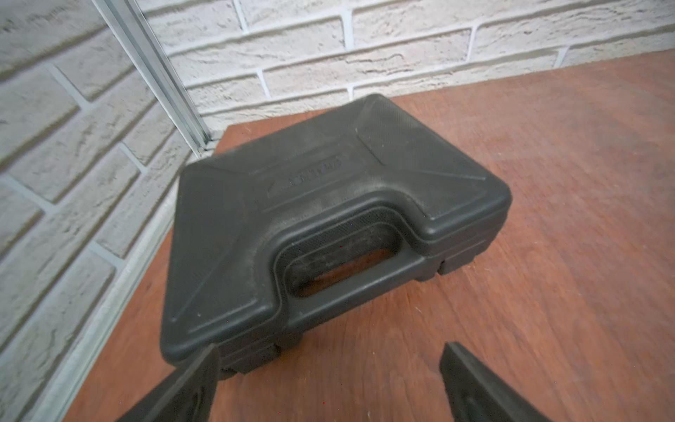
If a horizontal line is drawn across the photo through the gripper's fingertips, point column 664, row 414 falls below it.
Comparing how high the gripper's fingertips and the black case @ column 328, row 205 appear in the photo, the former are lower.
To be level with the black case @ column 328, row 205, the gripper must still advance 10cm.
